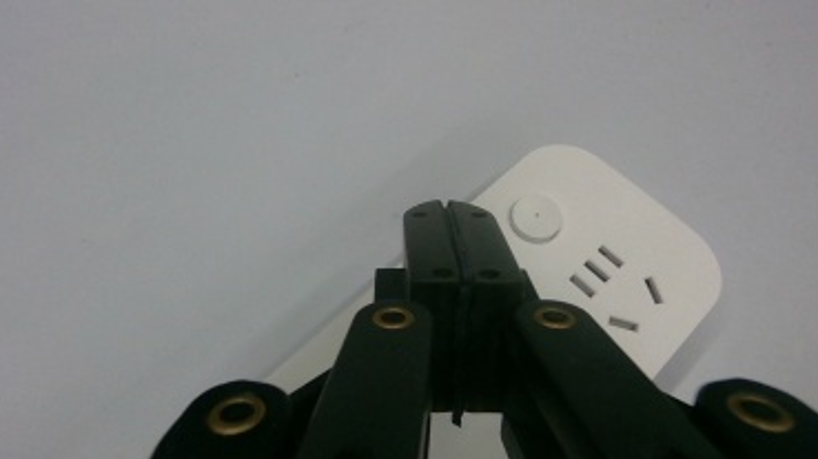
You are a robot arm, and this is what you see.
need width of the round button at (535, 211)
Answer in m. About 0.015 m.
